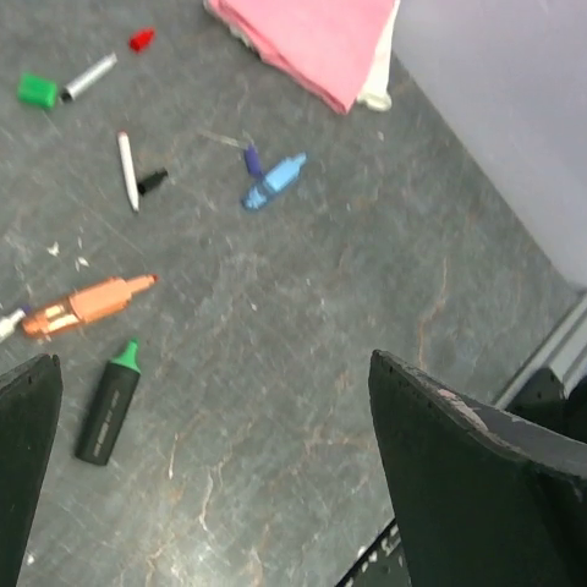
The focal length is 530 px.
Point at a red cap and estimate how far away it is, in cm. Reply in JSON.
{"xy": [141, 39], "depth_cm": 55.1}
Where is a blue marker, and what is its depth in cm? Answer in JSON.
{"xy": [281, 176], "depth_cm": 55.3}
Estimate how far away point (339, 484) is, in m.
0.457
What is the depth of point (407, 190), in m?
0.656
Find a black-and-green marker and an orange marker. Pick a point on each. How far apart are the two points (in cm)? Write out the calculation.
Black-and-green marker: pixel (119, 379), depth ≈ 39.5 cm
Orange marker: pixel (91, 305), depth ≈ 41.3 cm
Difference in the image plane ≈ 6.1 cm
Depth difference = 41.3 − 39.5 = 1.8 cm
Total distance = √(difference in the image plane² + depth difference²) = √(6.1² + 1.8²) = 6.4 cm
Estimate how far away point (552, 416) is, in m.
0.522
